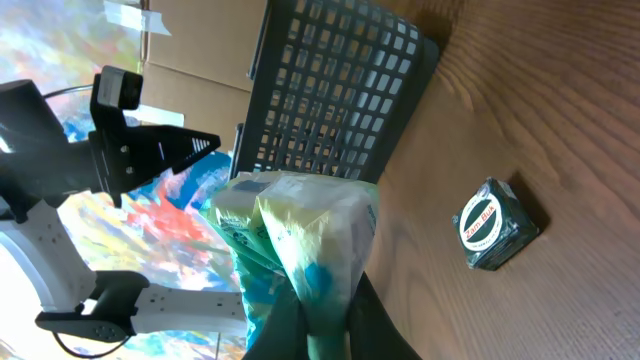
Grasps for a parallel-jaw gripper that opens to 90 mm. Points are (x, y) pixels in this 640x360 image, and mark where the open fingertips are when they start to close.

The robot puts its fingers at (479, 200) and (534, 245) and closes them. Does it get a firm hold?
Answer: Yes

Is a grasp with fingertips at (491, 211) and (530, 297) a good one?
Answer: No

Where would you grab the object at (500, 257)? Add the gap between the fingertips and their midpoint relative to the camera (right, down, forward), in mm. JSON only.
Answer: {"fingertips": [[478, 277], [545, 216]], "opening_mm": 88, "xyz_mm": [168, 62, 282]}

